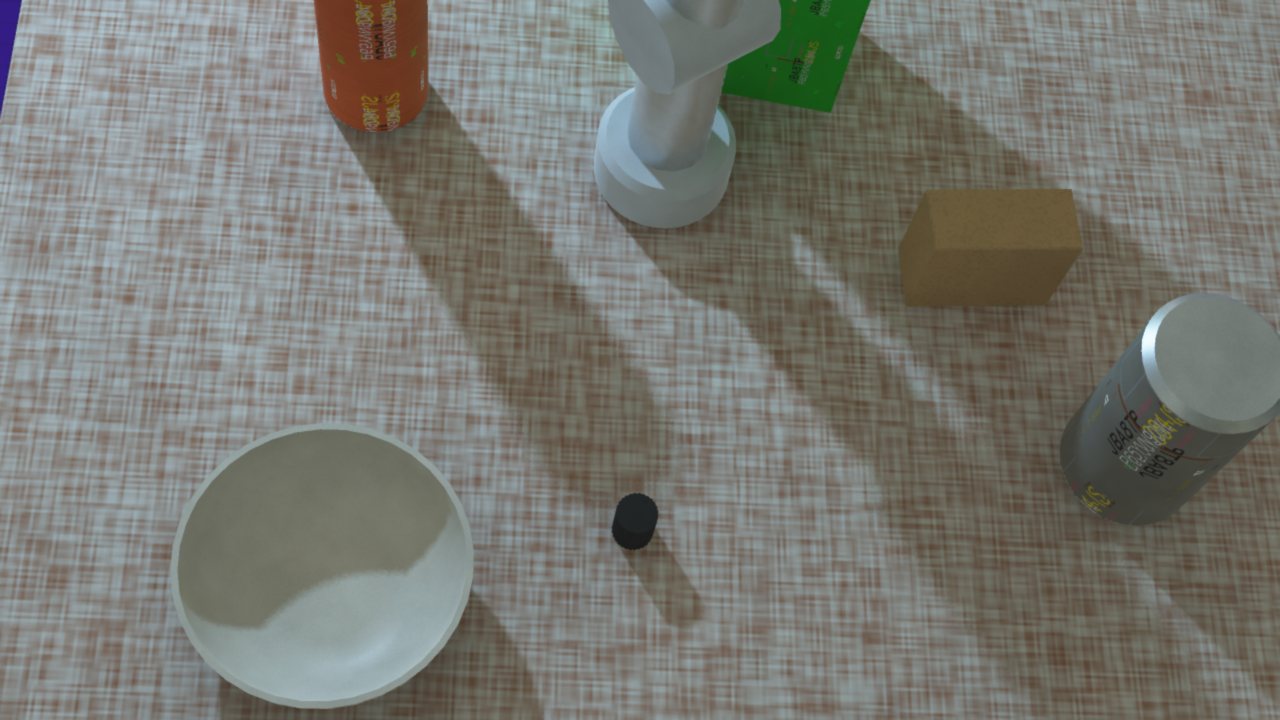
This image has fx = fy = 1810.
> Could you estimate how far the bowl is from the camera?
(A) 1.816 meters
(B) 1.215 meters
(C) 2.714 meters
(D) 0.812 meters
(D) 0.812 meters
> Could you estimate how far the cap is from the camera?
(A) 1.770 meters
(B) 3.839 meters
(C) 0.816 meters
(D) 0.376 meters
(C) 0.816 meters
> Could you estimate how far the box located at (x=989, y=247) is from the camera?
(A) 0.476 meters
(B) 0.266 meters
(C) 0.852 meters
(C) 0.852 meters
